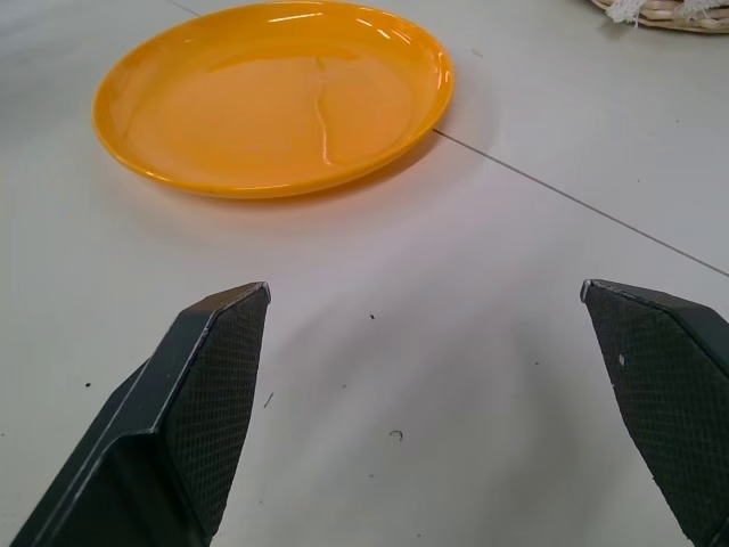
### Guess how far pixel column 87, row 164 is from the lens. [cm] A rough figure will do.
24 cm

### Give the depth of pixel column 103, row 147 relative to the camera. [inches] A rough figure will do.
10 in

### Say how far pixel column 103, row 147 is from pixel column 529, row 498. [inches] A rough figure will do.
10 in

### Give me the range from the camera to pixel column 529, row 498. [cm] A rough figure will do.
12 cm

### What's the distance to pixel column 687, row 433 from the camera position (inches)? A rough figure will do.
3 in

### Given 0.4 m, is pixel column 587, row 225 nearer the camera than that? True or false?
True

